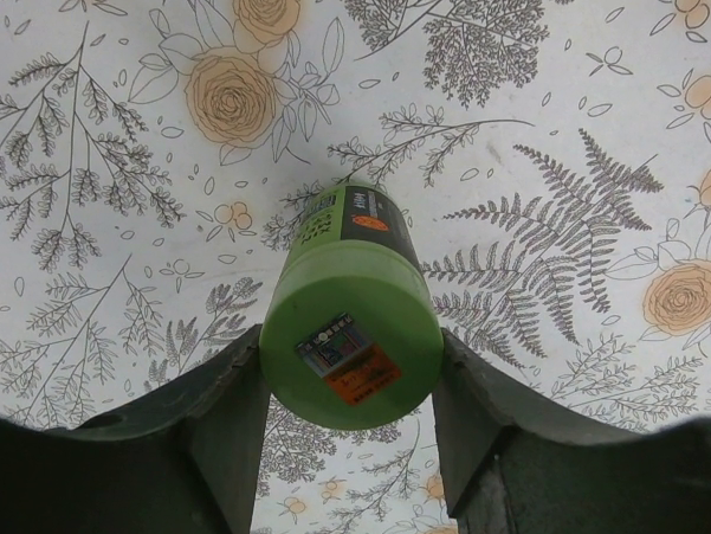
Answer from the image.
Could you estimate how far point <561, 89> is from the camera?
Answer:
I'd say 0.194 m.
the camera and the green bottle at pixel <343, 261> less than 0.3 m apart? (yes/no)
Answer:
yes
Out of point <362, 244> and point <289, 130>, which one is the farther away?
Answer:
The farther one is point <289, 130>.
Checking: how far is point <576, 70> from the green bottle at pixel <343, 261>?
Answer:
roughly 0.141 m
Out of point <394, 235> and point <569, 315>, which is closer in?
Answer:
Point <394, 235> sits closer.
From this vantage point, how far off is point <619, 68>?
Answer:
Estimated at 0.190 m.
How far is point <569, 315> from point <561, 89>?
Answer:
Around 0.110 m, point to point.
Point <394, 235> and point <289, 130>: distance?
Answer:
Close to 0.080 m.
